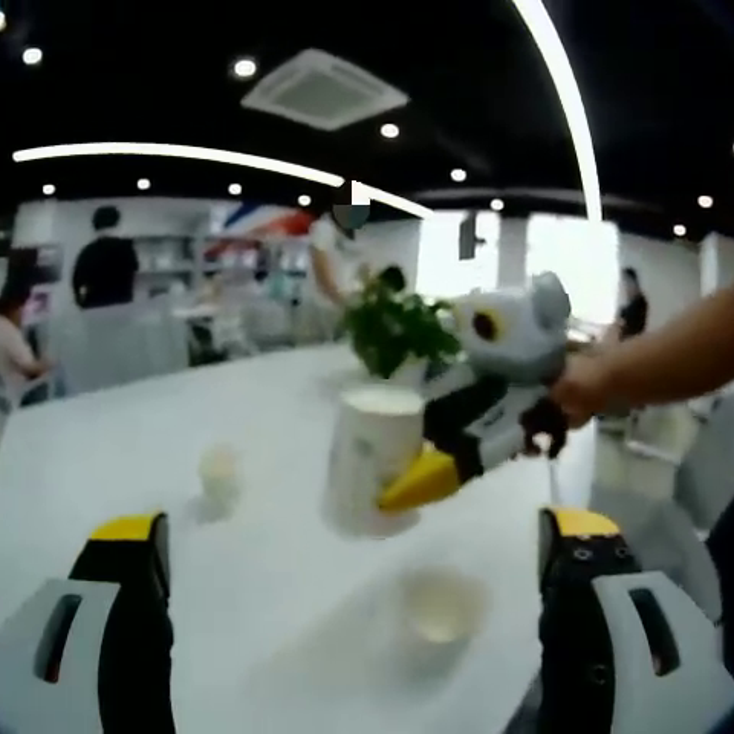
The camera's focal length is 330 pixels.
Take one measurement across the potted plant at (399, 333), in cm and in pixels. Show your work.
Physical span ≈ 25.5 cm
Edges: (371, 374), (425, 299)
Span in the image = √((425 − 371)² + (374 − 299)²) = 92 px
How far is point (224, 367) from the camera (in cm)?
111.9
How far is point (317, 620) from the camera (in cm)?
27.0
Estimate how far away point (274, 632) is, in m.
0.250
